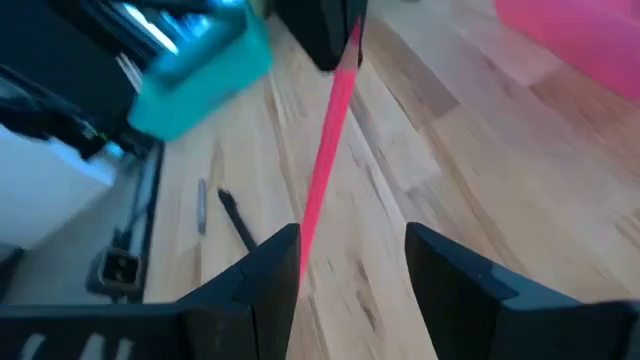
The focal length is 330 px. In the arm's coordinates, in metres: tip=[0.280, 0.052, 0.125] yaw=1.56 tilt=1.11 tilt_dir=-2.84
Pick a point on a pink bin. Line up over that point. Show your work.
Pink bin: pixel (587, 29)
Spot straight below the gripper: (458, 324)
Error right in the picture ≈ 0.127 m
Error up in the picture ≈ 0.146 m
Picture right, in the arm's axes = (cos(yaw), sin(yaw)) = (cos(1.56), sin(1.56)) = (0.011, 1.000)
Picture up, in the arm's axes = (-sin(yaw), cos(yaw)) = (-1.000, 0.011)
Move = error right × picture right + error up × picture up = 0.127 × (0.011, 1.000) + 0.146 × (-1.000, 0.011) = (-0.145, 0.129) m
Goal = tip + move = (0.280, 0.052) + (-0.145, 0.129) = (0.135, 0.181) m
Length of the move = √((-0.145)² + 0.129²) = 0.194 m
Lined up to begin with (within 0.02 m)? 0.194 ≥ 0.02, so no
